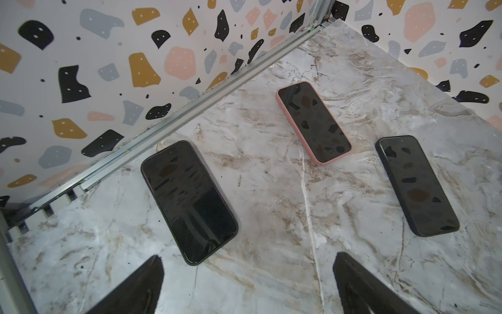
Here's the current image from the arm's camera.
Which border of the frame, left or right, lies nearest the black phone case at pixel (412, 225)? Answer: Right
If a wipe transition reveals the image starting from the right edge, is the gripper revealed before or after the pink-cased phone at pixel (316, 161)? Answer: After
